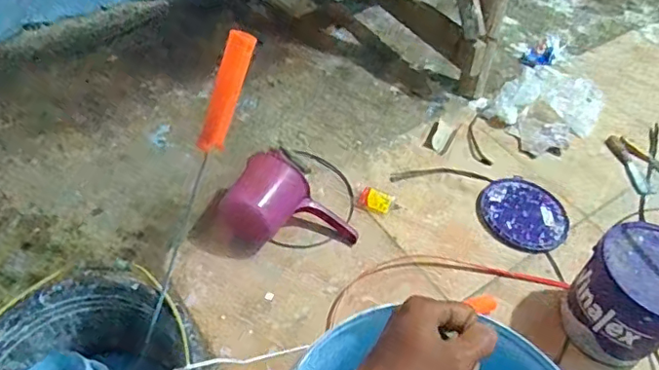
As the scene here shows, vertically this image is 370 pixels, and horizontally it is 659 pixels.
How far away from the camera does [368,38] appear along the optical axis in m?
1.514

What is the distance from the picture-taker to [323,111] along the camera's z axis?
1.291 m

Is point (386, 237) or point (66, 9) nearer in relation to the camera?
point (386, 237)

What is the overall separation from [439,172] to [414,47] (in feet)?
1.522

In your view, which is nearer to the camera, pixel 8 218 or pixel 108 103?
pixel 8 218

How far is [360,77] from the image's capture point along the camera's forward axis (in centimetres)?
139.4

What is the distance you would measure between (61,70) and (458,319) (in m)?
1.279

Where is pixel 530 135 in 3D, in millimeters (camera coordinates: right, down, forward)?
(483, -118, 1302)

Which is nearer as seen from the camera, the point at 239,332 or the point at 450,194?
the point at 239,332

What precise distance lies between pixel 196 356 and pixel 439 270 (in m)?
0.505

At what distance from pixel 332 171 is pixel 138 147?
41.5 centimetres

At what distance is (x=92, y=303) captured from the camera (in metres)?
0.755

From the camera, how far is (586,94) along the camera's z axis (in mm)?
1395

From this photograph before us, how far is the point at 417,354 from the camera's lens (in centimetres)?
38.9

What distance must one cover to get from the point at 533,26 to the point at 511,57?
24.4 centimetres

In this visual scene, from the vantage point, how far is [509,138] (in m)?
1.292

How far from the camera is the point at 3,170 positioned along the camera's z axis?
1.069 m

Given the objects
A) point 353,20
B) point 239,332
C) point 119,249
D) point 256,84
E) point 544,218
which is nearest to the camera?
point 239,332

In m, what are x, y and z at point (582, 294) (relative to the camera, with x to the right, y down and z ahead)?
(0.424, 0.184, 0.910)

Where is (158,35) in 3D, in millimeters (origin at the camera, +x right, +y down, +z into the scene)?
(-469, -410, 1489)

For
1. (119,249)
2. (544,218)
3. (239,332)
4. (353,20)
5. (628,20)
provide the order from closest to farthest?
(239,332) → (119,249) → (544,218) → (353,20) → (628,20)

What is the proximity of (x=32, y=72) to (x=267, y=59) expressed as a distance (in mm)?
576

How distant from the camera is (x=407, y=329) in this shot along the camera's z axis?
0.401 meters
